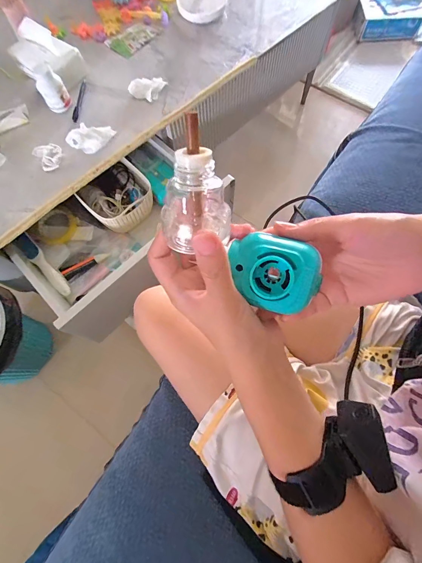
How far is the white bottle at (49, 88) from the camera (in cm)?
66.2
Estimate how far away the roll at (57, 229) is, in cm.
71.3
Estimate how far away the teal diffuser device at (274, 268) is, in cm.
20.8
